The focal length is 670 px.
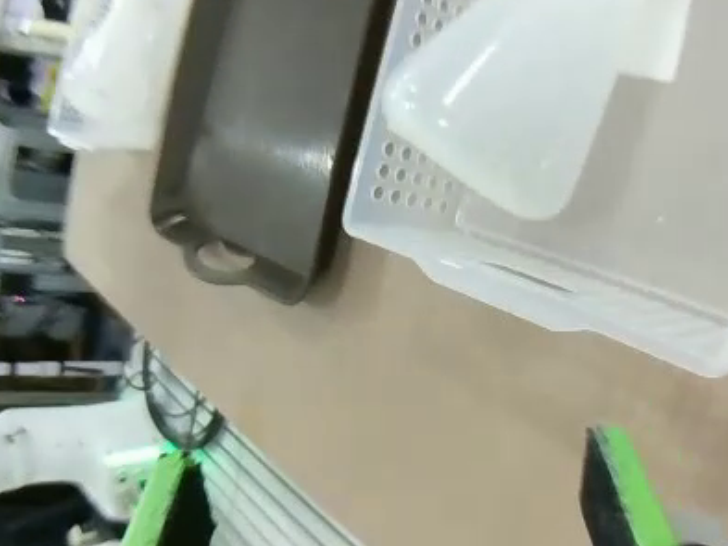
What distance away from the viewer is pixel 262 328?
0.537 m

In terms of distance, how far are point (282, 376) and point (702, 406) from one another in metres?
0.324

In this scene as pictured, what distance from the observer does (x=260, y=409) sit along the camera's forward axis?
1.754 ft

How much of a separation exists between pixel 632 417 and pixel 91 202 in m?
0.788

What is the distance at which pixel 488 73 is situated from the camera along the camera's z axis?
0.939 ft

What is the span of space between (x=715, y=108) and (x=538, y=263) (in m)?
0.123

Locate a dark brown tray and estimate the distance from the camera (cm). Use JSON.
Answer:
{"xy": [276, 65], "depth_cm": 54.3}

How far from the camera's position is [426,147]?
29.8 cm

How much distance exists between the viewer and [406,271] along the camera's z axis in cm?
42.0

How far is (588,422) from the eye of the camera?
12.53 inches

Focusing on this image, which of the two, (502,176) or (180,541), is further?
(502,176)

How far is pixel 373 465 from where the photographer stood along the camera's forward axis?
0.433 metres

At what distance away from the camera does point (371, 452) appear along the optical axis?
0.435 meters

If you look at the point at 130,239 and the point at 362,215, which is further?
the point at 130,239

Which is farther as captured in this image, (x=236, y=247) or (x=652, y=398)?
(x=236, y=247)

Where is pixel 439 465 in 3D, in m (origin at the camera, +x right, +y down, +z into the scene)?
(0.045, 0.115, 0.389)

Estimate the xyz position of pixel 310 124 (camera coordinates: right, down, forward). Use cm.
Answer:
(-4.1, -11.2, 50.1)

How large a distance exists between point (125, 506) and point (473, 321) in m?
0.781
